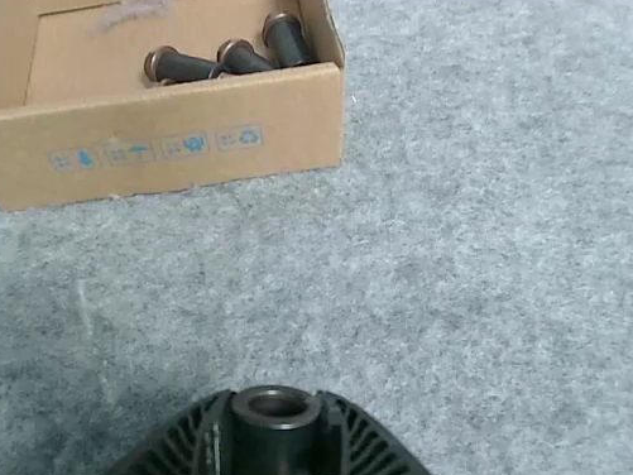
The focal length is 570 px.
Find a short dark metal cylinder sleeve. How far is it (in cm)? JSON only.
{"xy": [282, 33], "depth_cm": 26.6}
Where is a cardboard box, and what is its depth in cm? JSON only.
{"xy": [52, 116], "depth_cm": 20.5}
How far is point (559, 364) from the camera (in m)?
0.19
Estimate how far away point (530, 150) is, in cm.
24.3
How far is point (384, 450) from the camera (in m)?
0.10
